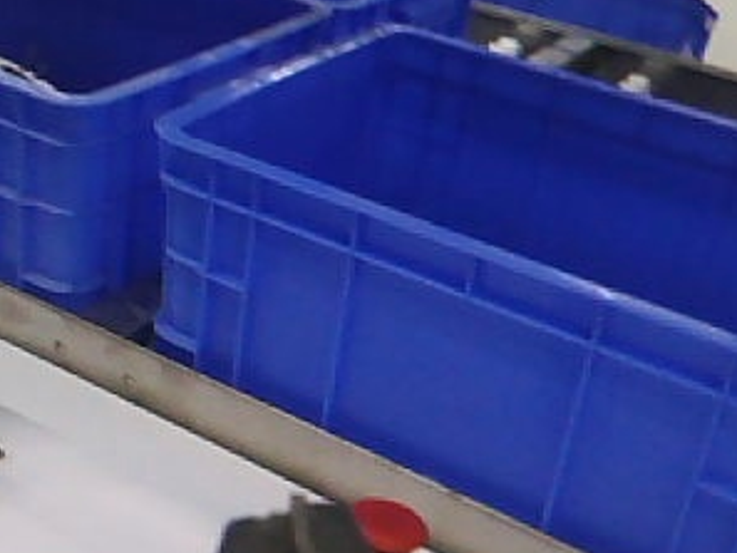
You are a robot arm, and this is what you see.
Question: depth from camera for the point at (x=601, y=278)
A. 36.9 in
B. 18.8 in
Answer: A. 36.9 in

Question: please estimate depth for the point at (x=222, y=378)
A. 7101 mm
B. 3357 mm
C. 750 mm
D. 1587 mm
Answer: C. 750 mm

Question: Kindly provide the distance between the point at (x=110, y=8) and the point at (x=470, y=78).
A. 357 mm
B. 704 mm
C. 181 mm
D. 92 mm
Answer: A. 357 mm

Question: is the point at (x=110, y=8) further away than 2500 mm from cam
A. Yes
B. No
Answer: B. No

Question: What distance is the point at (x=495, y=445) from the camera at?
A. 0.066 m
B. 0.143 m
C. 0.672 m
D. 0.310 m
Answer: C. 0.672 m

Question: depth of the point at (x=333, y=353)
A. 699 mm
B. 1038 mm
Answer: A. 699 mm

